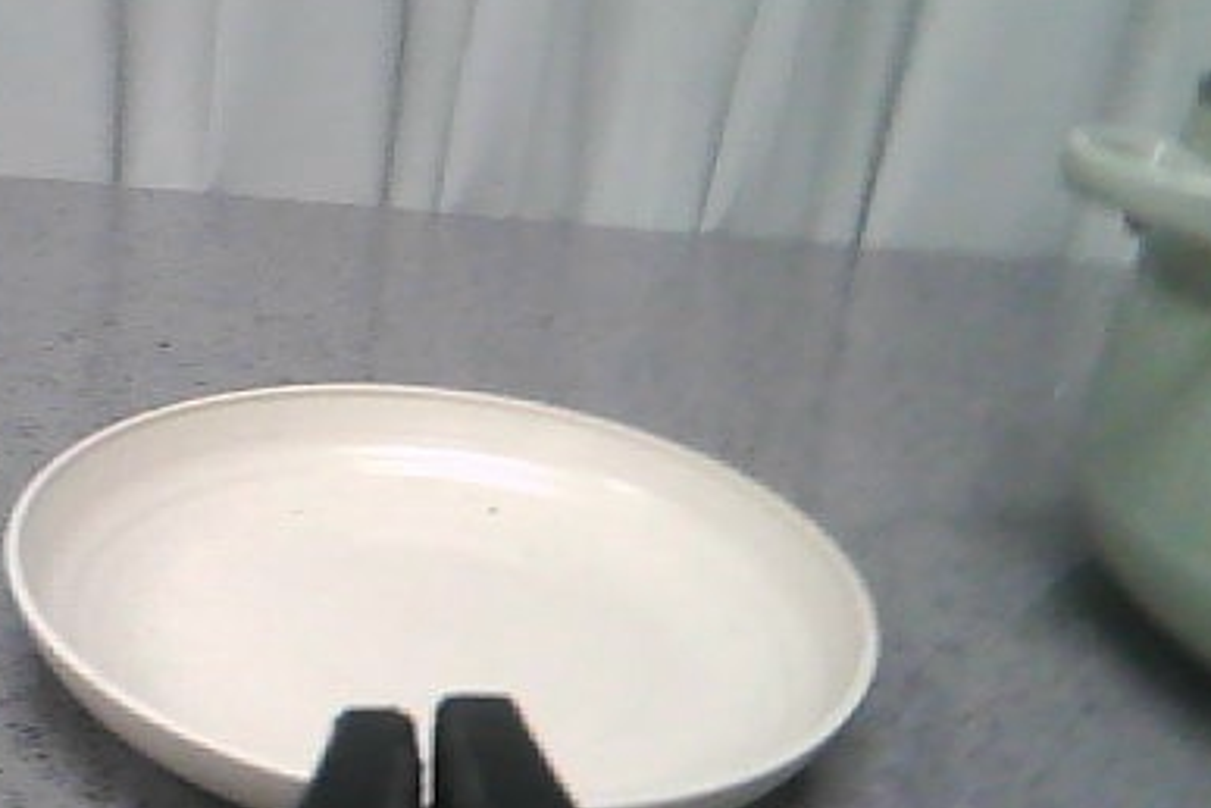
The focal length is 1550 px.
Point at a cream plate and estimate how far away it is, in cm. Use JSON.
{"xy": [242, 568], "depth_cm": 38.2}
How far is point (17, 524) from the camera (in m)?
0.34
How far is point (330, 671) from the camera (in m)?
0.34
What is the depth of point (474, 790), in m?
0.10
